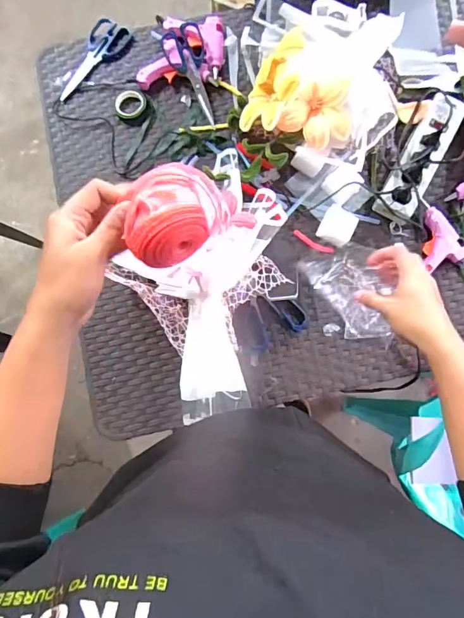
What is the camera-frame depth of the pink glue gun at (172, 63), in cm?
78.0
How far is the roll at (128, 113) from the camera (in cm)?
77.8
